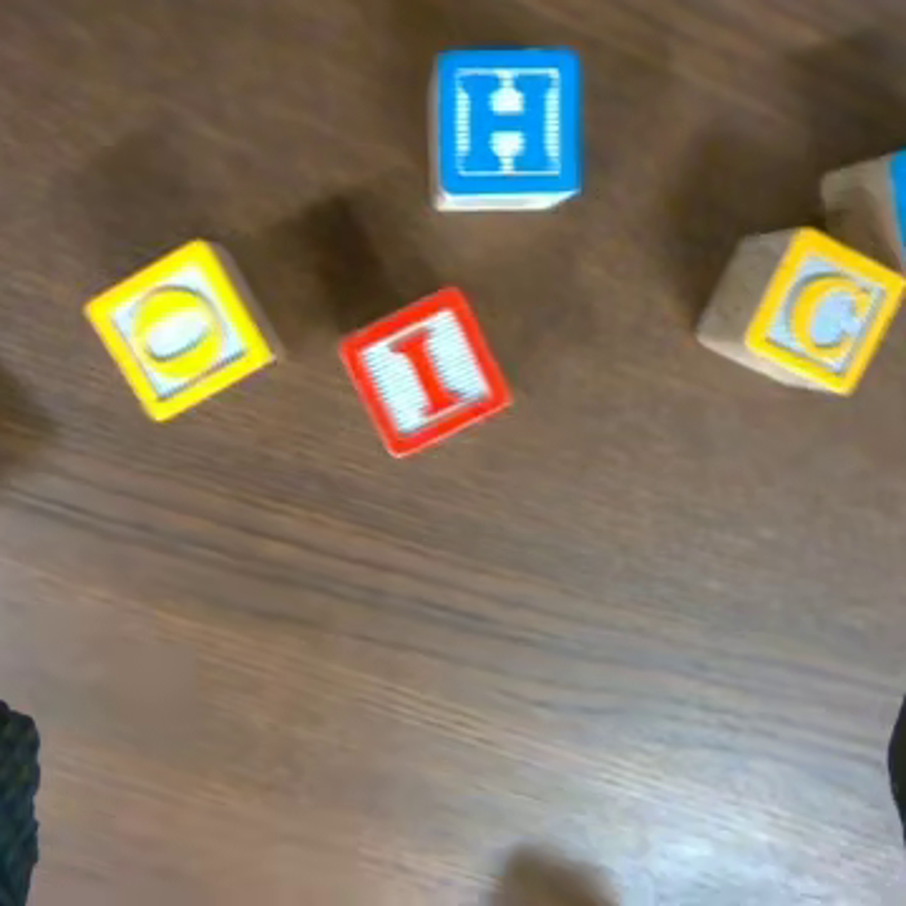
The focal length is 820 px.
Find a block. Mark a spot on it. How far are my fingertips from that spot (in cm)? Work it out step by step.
Where the fingertips would meet: pixel (429, 745), depth ≈ 9.5 cm
Block: pixel (507, 91), depth ≈ 17.6 cm
Ahead = object depth - fingertip depth = 17.6 - 9.5 = 8.1 cm
Right of the fingertips ≈ 1.6 cm
Down from the fingertips ≈ -11.2 cm
Straight-line distance = √(ahead² + right² + down²) = √(8.1² + 1.6² + (-11.2)²) = 13.9 cm
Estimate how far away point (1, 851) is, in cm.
8.3
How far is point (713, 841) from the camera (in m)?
0.244
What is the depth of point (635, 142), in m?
0.212
